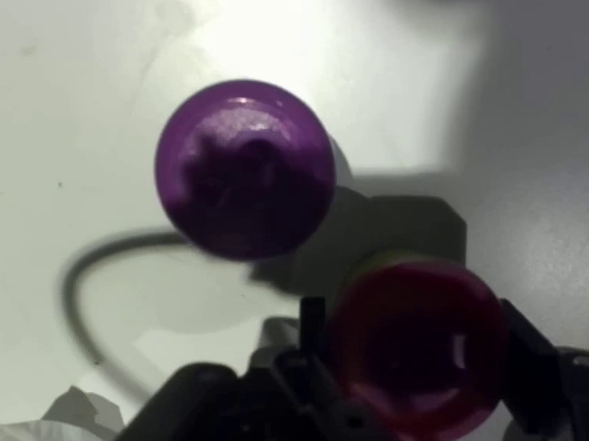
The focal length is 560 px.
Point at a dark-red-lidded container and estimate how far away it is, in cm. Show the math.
Location: (423, 374)
Opposite edges: (350, 280), (494, 407)
Size in pixels = sqrt((494 - 350)^2 + (407 - 280)^2) = 192 px
True size: about 5.0 cm
Distance from the camera = focal length * true size / size in pixels = 560 * 5.0 / 192 = 14.6 cm
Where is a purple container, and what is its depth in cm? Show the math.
Location: (245, 168)
Opposite edges: (154, 170), (336, 170)
Size in pixels = 336 - 154 = 182 px
True size: about 4.5 cm
Distance from the camera = focal length * true size / size in pixels = 560 * 4.5 / 182 = 13.8 cm
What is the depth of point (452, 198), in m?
0.192
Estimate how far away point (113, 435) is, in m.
0.217
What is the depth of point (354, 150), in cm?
19.0
